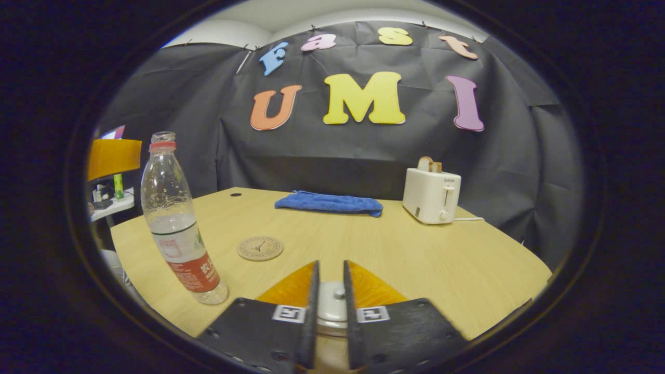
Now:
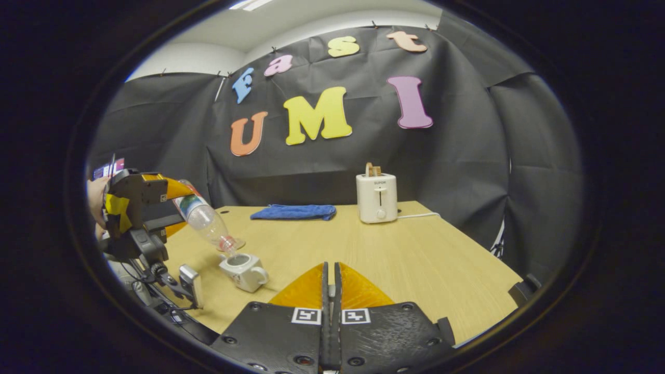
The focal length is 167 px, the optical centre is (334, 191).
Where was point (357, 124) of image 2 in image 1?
[411, 113]
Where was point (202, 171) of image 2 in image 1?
[212, 144]
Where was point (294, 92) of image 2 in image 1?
[339, 69]
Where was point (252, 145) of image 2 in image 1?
[279, 120]
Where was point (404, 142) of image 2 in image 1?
[455, 142]
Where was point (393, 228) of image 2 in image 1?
[451, 231]
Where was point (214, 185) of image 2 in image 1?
[223, 161]
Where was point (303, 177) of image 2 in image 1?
[341, 163]
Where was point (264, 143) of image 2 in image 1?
[294, 119]
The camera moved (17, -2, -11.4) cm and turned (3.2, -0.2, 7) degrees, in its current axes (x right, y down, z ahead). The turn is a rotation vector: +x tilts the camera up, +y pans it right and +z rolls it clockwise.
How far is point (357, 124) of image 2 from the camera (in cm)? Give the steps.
Same point in image 1: (411, 113)
Lens distortion: too large to triangulate
Depth by eye ≈ 69.9 cm
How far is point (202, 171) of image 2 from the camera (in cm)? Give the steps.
Same point in image 1: (212, 144)
Lens distortion: too large to triangulate
Depth by eye ≈ 97.5 cm
